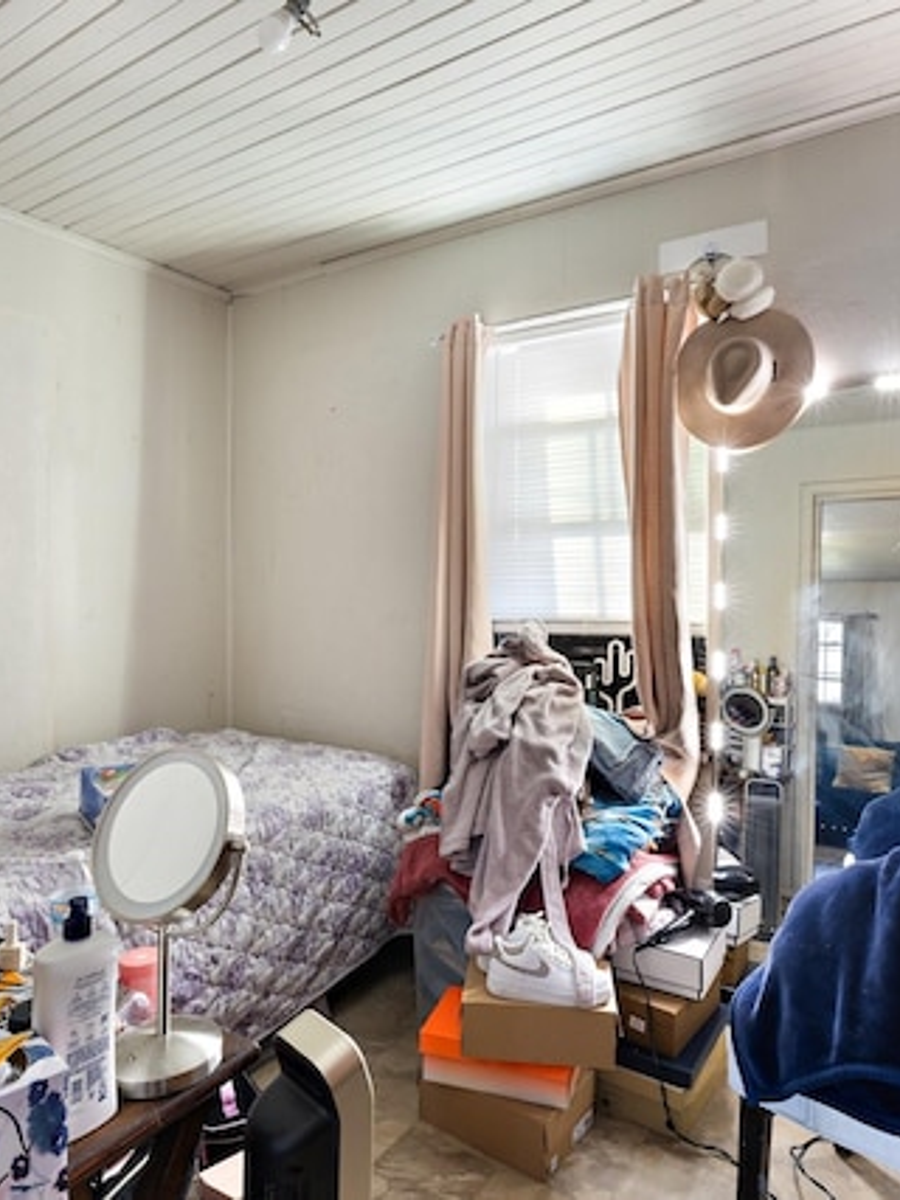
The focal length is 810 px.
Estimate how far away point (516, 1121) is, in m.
1.79
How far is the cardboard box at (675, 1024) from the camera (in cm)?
191.5
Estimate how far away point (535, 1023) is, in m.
1.77
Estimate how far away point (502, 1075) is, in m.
1.81
